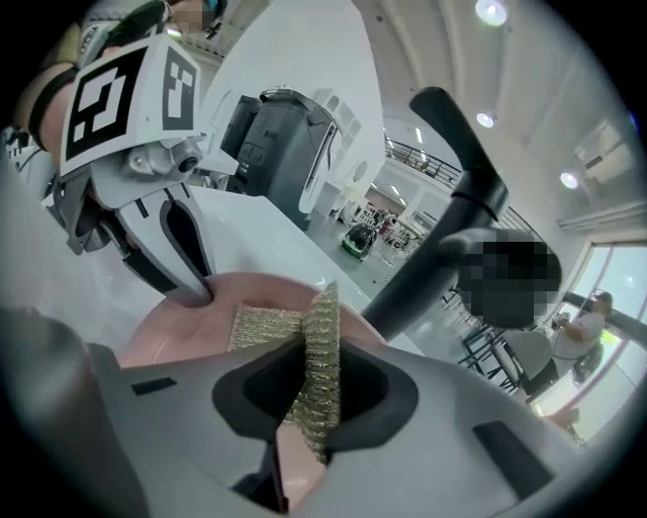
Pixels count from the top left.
Q: Tell me whether the spot at pixel (336, 242) is closer to the camera than the spot at pixel (337, 183). Answer yes or no.
A: yes
Q: between the spot at pixel (297, 127) and the spot at pixel (350, 127) which is further from camera
A: the spot at pixel (350, 127)
Q: Where along the depth axis is the spot at pixel (325, 212), counting from the camera? Roughly is fine. Don't use digits.
A: two hundred seventy-six centimetres
Q: i need the depth for the spot at pixel (410, 331)
Roughly is fine. Don't use digits.
A: one hundred fifteen centimetres
Q: What's the z-distance of the spot at pixel (299, 173) from the camera? Roughly is fine. Don't use digits.
A: one hundred one centimetres
Q: Between the spot at pixel (337, 183) and the spot at pixel (299, 173), how far is it? Roughly is fine. Don't use digits.
A: one hundred sixty-four centimetres
